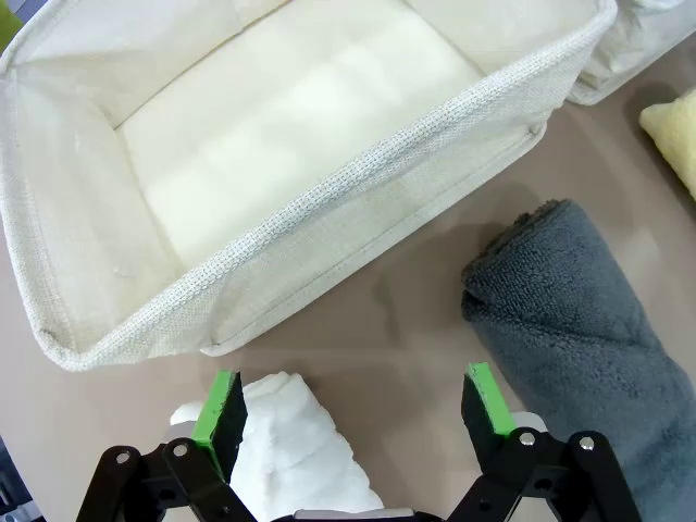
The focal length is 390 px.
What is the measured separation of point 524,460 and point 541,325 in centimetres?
9.9

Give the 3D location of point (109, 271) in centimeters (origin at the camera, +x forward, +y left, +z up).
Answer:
(17.6, 12.1, -0.2)

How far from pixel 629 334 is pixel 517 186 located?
12.2 centimetres

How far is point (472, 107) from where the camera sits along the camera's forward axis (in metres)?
0.114

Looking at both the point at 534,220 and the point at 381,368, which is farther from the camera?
the point at 381,368

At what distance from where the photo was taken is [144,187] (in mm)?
269

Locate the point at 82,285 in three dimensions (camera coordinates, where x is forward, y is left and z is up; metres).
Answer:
(0.153, 0.122, -0.008)

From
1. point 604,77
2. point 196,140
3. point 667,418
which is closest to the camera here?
point 667,418

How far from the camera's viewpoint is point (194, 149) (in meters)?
0.267

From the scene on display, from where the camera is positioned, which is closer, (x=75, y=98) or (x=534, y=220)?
(x=534, y=220)

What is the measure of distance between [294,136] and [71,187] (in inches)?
5.85

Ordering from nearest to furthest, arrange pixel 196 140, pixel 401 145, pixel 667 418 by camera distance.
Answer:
pixel 401 145 → pixel 667 418 → pixel 196 140

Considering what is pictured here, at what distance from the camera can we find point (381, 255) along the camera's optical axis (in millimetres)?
244

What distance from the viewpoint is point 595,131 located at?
0.234 meters

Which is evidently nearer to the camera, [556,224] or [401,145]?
[401,145]

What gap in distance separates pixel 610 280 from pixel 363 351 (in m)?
0.148

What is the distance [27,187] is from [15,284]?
219 mm

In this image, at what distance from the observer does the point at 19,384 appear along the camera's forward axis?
27.6 centimetres

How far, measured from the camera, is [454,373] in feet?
0.758

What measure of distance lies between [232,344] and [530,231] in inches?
7.43

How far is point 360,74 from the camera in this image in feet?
0.844

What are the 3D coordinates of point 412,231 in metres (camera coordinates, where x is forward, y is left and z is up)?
(0.241, -0.041, 0.022)

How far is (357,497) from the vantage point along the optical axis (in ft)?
0.602
